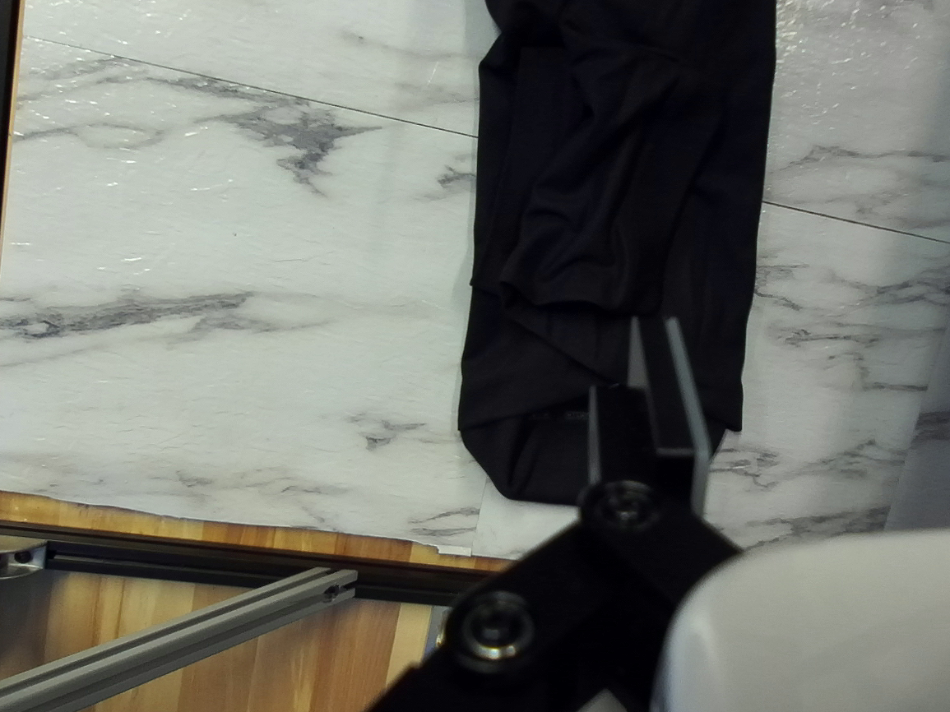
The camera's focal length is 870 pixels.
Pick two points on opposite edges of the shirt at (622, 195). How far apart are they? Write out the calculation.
True size ≈ 18.5 cm
Edges: (477, 195), (762, 195)
Size in the image = 762 - 477 = 285 px
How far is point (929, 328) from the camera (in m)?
0.623
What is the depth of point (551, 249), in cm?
53.2
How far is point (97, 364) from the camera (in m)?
0.523
